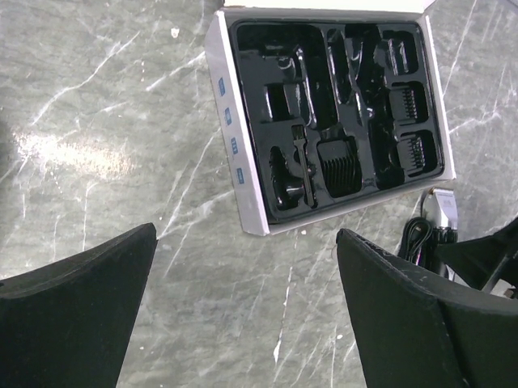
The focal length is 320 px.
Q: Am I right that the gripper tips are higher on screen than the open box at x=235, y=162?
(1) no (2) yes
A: (1)
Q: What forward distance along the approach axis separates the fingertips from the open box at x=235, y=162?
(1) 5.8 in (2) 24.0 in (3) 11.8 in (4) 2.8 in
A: (1)
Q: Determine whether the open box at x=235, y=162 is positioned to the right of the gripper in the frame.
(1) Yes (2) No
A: (2)
